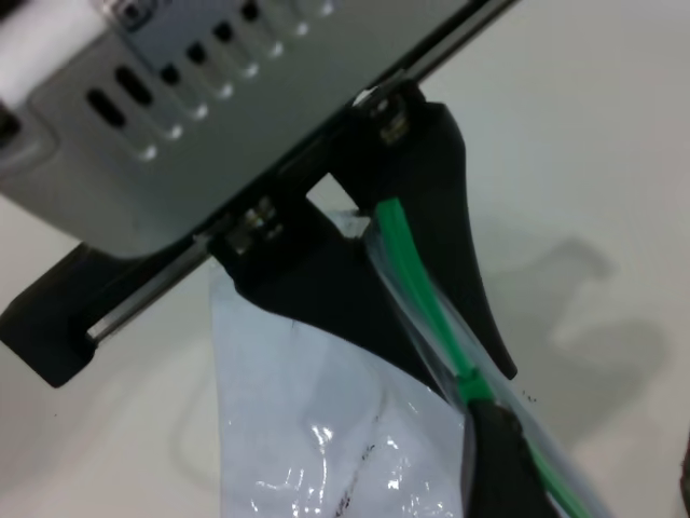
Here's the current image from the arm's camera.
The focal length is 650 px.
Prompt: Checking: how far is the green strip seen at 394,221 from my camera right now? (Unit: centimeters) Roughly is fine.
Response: about 13 cm

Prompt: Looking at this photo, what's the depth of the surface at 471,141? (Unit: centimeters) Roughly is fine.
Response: about 37 cm

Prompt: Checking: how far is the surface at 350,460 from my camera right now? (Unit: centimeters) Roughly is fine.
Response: about 31 cm

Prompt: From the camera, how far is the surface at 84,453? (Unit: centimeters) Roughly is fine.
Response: about 37 cm

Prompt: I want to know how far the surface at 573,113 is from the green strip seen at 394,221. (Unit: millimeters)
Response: about 255 mm

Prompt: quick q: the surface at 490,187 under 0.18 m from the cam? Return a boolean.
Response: false

